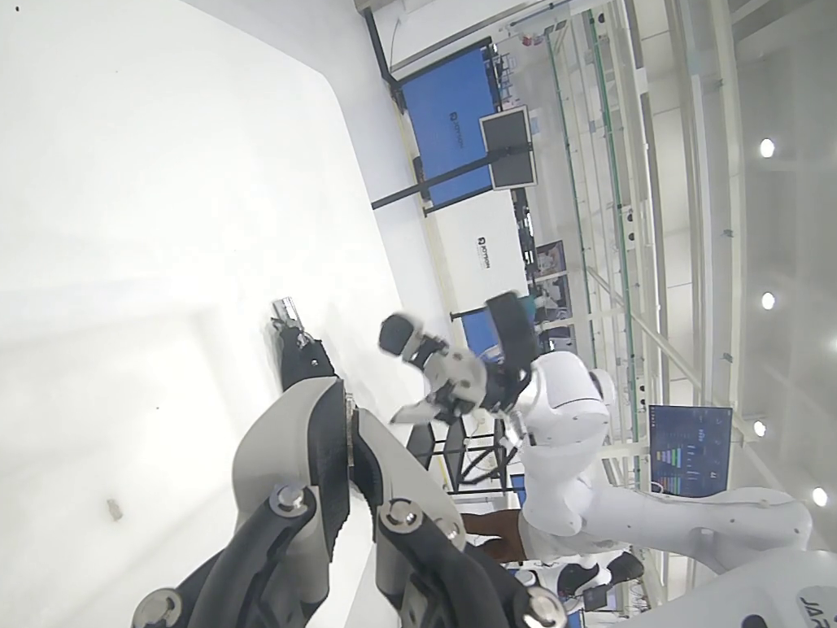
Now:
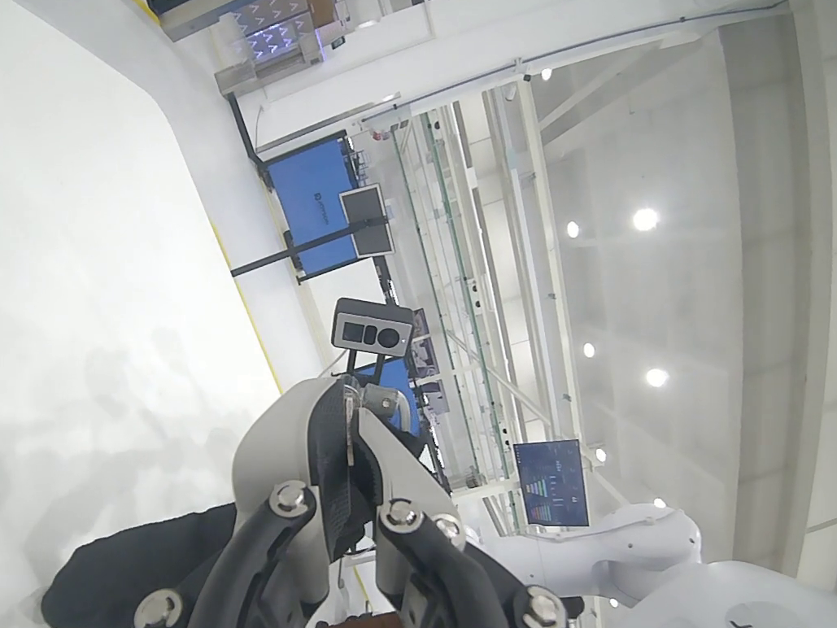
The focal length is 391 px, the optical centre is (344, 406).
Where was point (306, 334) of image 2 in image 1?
[428, 269]
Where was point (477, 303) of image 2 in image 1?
[630, 236]
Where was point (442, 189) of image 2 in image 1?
[602, 96]
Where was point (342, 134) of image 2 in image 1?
[486, 42]
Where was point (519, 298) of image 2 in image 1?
[686, 231]
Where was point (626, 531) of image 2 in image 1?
[736, 508]
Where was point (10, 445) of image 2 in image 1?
[264, 392]
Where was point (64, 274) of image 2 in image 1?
[280, 267]
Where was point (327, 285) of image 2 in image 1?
[455, 218]
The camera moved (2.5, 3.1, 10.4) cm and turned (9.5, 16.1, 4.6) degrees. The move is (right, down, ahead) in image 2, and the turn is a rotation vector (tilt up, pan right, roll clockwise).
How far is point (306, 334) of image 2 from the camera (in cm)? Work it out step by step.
Match in image 1: (428, 269)
Lens distortion: small
Corrected for the turn = (428, 269) rotated by (-9.5, -16.1, -4.6) degrees = (307, 339)
Disparity in y = 339 - 334 = 5 px, too small to triangulate
Depth ≈ 414.2 cm
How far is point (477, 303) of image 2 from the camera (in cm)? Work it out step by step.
Match in image 1: (630, 236)
Lens distortion: too large to triangulate
Depth ≈ 512.2 cm
